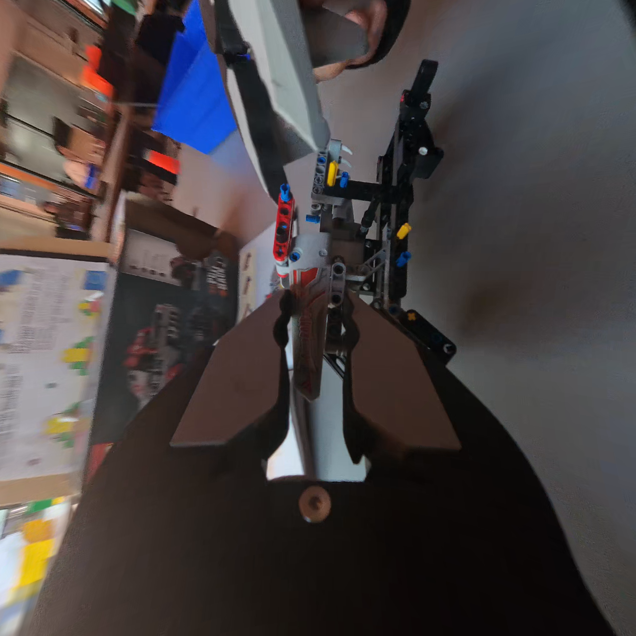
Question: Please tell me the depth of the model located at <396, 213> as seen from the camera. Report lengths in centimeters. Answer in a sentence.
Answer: The range from the camera to the model located at <396, 213> is 15 centimeters.

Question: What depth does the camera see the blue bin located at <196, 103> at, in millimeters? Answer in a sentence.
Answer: Measured from the camera, the blue bin located at <196, 103> is 436 millimeters away.

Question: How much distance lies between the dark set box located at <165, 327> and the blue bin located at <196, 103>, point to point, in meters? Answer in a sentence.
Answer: The 3D distance between the dark set box located at <165, 327> and the blue bin located at <196, 103> comes to 0.39 meters.

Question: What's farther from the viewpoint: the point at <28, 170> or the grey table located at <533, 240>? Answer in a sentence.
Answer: Of the two, the point at <28, 170> and the grey table located at <533, 240>, the farther is the point at <28, 170>.

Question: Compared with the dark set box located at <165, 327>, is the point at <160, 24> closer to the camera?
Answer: No

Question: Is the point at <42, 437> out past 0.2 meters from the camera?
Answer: Yes

